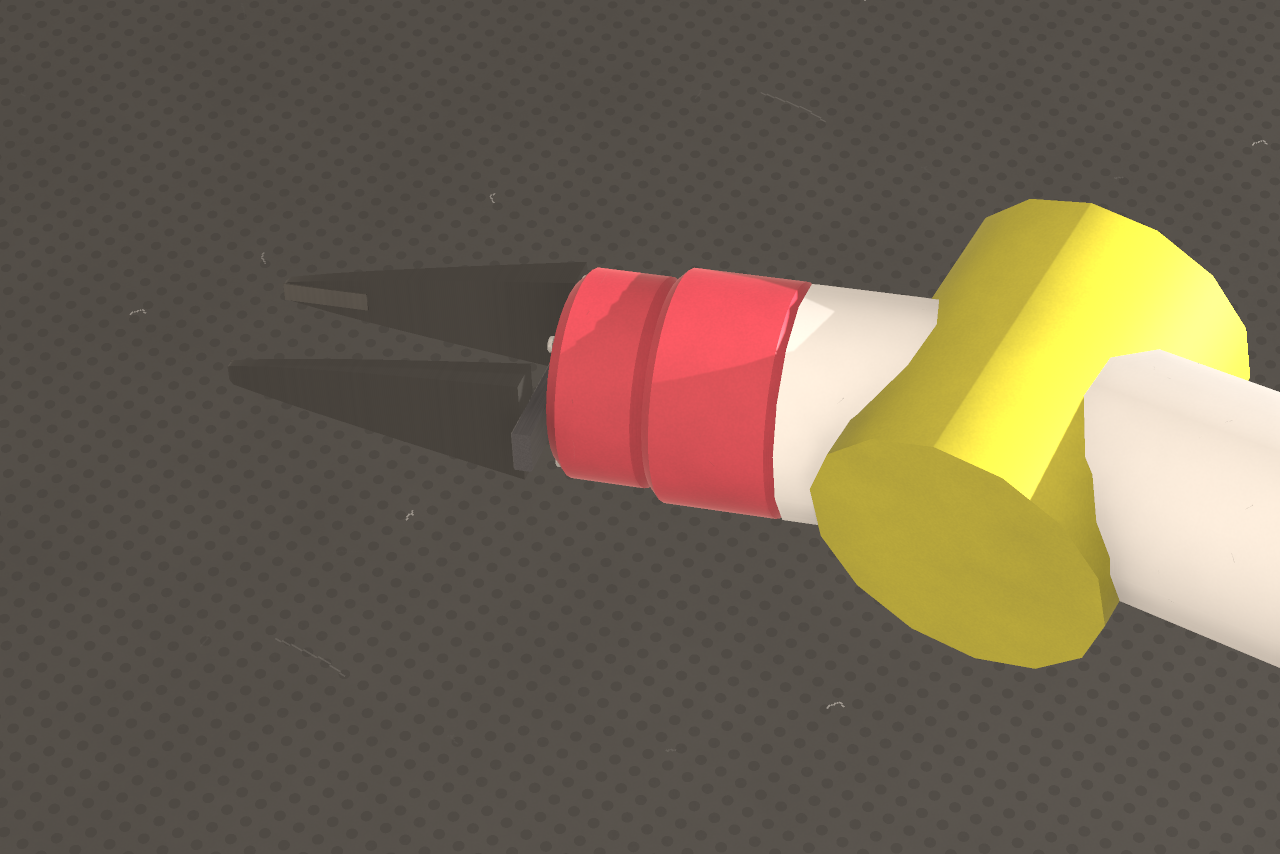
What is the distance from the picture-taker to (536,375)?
130.8cm

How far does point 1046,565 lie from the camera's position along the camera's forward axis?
2.929 feet

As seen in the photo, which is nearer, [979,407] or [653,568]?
[979,407]

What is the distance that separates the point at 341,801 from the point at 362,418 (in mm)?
261

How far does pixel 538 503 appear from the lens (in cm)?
126.9

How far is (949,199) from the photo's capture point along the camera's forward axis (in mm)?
1362

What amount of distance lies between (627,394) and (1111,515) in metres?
0.150

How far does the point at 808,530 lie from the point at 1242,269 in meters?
0.229

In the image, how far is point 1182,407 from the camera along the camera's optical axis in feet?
2.889

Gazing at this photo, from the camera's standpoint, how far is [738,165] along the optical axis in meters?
1.375

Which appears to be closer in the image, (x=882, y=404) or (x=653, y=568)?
(x=882, y=404)

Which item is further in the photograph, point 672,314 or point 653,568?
point 653,568

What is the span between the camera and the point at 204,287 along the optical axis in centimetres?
133.8

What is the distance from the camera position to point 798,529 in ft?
4.135

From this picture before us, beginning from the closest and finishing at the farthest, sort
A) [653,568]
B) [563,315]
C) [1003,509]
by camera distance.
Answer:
1. [1003,509]
2. [563,315]
3. [653,568]

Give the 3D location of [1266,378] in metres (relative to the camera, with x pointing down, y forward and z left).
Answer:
(-0.020, 1.303, -0.257)

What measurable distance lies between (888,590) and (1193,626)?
10.0 centimetres

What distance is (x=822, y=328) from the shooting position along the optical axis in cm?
92.8

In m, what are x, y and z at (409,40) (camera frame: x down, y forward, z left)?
(-0.173, 1.422, 0.103)

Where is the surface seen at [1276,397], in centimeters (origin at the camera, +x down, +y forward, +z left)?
(-0.8, 88.2, -17.7)

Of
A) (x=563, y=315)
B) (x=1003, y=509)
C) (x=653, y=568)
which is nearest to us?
(x=1003, y=509)

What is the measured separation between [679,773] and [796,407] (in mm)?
307

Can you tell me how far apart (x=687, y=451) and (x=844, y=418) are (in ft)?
0.161
